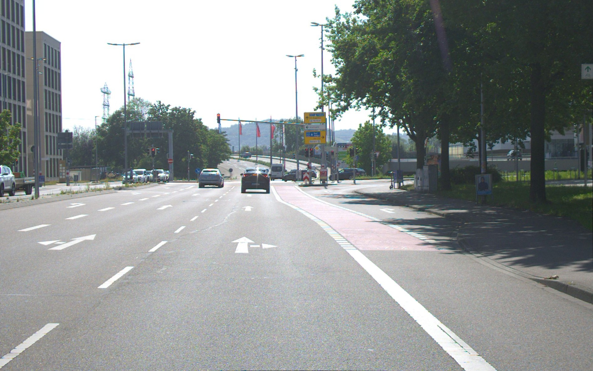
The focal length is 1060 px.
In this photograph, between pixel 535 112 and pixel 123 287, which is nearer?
pixel 123 287

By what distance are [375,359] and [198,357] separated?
1433mm

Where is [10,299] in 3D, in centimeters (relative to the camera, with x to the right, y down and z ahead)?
(-326, 134, 1214)

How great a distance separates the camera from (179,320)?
10562mm

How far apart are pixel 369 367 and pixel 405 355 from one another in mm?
642

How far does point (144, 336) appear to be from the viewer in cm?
954

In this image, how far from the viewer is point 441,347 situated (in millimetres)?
9085

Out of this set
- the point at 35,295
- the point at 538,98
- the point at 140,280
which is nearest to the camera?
the point at 35,295

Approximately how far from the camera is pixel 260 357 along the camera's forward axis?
28.1 ft

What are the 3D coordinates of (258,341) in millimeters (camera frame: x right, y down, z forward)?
(-320, 1421, 9515)

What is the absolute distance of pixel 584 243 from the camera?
20379mm

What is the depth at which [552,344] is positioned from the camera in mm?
9183

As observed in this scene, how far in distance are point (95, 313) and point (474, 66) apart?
2838cm

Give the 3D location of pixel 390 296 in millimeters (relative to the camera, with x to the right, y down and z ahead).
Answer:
(1148, 1360, 12610)

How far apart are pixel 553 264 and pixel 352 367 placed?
9.46m

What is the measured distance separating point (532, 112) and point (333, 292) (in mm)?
31736

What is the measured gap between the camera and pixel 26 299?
12263 mm

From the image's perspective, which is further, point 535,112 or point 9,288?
point 535,112

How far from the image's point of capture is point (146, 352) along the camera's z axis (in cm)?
886

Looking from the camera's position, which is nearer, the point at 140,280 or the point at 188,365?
the point at 188,365

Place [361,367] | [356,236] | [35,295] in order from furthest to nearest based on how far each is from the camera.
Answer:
[356,236], [35,295], [361,367]

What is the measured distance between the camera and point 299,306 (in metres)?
11.8

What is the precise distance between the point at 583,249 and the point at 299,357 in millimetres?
11551
